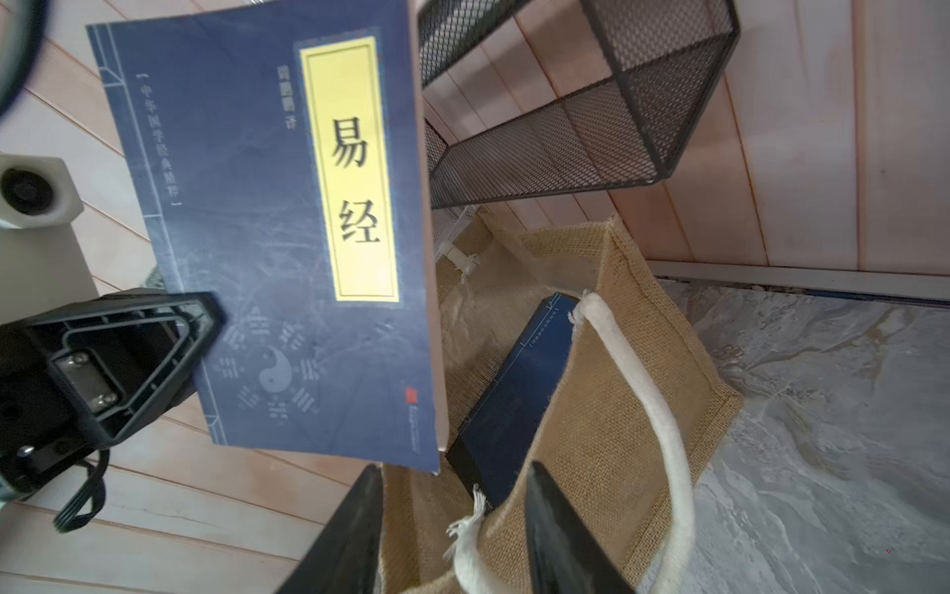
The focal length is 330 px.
Looking at the picture, what's the actual width of the yellow title label? No need to be exact. -> 1 inch
Let me know the depth of the navy book at pixel x=490, y=448. No need to be exact. -> 13 inches
Given the yellow title label and the canvas bag, return the one farther from the camera. -> the canvas bag
